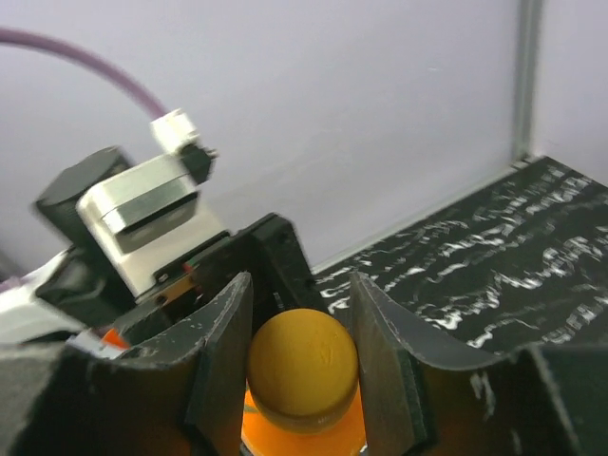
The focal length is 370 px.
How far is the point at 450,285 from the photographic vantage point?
2.209ft

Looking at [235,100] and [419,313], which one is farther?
[419,313]

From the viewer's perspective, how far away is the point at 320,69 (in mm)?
619

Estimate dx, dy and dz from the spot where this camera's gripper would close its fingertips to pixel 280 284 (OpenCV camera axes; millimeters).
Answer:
(-14, 11, 69)

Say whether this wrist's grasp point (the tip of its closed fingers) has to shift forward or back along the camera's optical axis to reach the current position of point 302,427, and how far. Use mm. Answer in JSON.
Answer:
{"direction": "back", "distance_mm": 30}

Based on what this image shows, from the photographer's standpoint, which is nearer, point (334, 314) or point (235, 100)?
point (235, 100)

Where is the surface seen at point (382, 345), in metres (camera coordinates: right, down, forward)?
(0.018, 0.028, 0.091)

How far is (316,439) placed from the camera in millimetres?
140

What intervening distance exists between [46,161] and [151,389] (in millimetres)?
649

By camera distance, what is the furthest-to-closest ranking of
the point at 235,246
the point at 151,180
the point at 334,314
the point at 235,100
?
the point at 334,314 > the point at 235,100 > the point at 235,246 > the point at 151,180

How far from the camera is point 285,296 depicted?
0.22 metres

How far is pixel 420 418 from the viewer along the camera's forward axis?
0.205ft

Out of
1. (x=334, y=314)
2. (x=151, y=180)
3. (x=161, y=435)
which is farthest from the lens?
(x=334, y=314)

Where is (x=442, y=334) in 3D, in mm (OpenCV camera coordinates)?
(31, 24, 85)

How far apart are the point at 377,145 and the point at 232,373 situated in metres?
0.69

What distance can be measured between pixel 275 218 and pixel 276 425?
0.393 feet

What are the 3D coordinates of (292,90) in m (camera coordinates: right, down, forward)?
(-0.026, -0.237, 0.624)

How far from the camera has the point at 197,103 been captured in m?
0.59

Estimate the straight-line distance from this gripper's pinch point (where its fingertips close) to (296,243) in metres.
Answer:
0.07

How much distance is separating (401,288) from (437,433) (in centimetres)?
66.6

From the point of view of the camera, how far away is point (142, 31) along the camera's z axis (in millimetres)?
511

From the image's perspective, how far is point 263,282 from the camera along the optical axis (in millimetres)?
226

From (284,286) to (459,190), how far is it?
28.75 inches

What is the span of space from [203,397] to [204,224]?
0.14 m

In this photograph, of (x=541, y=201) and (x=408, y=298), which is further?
(x=541, y=201)

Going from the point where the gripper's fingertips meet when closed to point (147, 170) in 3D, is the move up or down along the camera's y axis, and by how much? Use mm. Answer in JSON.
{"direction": "up", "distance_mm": 46}

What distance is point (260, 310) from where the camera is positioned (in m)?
0.23
